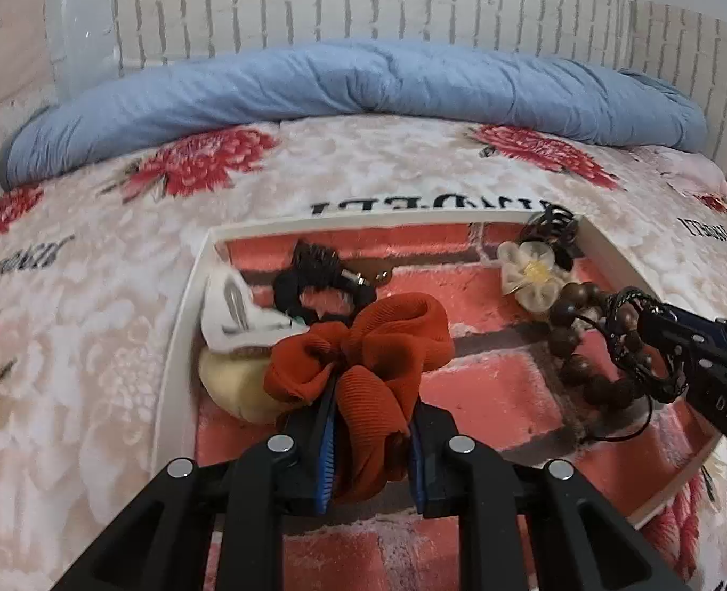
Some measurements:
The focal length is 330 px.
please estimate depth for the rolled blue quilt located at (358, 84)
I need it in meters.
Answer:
Roughly 0.511 m.
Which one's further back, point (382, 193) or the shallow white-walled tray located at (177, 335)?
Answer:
That would be point (382, 193).
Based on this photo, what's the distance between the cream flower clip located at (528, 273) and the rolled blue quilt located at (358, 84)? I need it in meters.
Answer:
About 0.490 m, straight-line.
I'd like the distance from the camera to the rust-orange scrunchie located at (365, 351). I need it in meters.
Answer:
About 0.104 m.
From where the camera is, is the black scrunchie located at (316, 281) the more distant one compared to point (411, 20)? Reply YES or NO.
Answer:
NO
